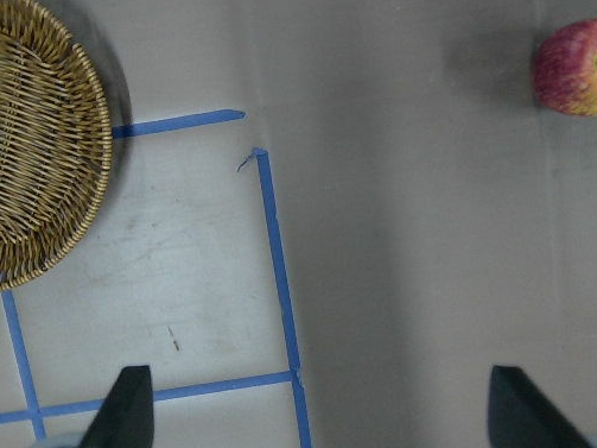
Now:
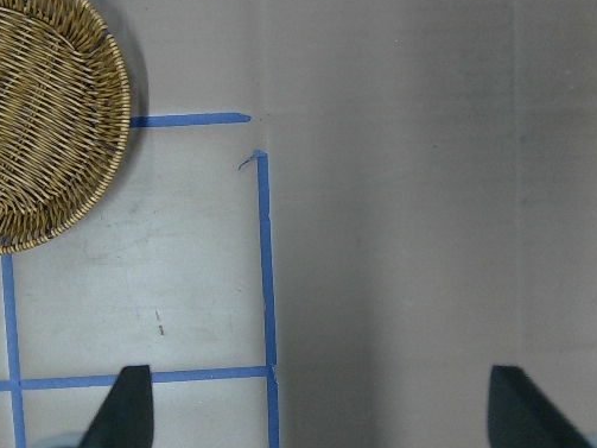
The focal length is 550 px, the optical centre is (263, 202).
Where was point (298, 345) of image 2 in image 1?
[320, 347]
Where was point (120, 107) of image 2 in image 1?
[99, 122]
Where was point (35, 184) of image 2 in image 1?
[22, 211]
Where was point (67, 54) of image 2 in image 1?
[34, 66]
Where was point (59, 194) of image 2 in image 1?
[49, 218]
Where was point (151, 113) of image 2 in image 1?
[135, 120]
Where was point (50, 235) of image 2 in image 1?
[44, 268]
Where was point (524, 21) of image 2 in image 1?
out of view
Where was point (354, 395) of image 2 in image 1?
[383, 391]
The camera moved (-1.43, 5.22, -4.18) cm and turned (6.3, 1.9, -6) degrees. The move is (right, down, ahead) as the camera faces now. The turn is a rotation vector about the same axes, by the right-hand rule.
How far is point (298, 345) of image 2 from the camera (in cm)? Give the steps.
Match in image 1: (320, 347)
Lens distortion: small
Without the rotation = (320, 347) rotated by (-6.3, -1.9, 6) degrees = (284, 418)
Shift in y = 418 - 345 = 73 px
Pixels from centre = 418 - 202 = 216 px
Depth = (focal length * move down - pixels from centre * move ahead) / shift = (550 * 5.22 - 216 * (-4.18)) / 73 = (2871 - (-902.88)) / 73 = 3773.88 / 73 = 51.7 cm
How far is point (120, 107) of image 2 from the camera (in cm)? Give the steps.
Match in image 1: (99, 122)
Lens distortion: small
Without the rotation = (99, 122) rotated by (-6.3, -1.9, 6) degrees = (87, 165)
Shift in y = 165 - 107 = 58 px
Pixels from centre = 165 - 202 = -37 px
Depth = (focal length * move down - pixels from centre * move ahead) / shift = (550 * 5.22 - (-37) * (-4.18)) / 58 = (2871 - 154.66) / 58 = 2716.34 / 58 = 46.8 cm
